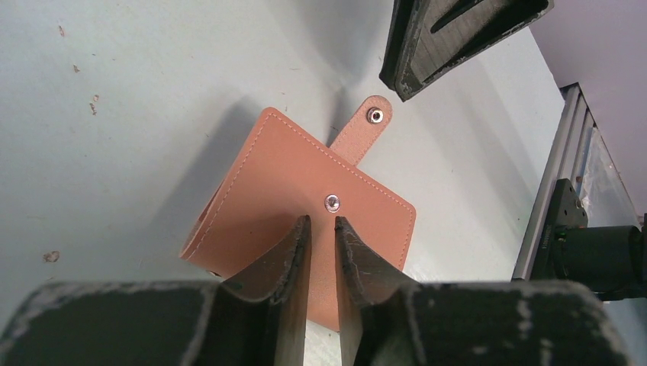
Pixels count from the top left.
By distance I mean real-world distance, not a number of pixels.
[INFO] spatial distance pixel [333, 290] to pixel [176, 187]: 8.5cm
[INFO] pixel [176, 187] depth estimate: 14.0cm
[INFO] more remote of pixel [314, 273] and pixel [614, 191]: pixel [614, 191]
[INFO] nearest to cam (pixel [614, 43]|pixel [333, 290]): pixel [333, 290]
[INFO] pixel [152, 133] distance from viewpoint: 13.8cm
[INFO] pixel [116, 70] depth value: 13.4cm
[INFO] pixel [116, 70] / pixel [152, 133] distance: 2.9cm
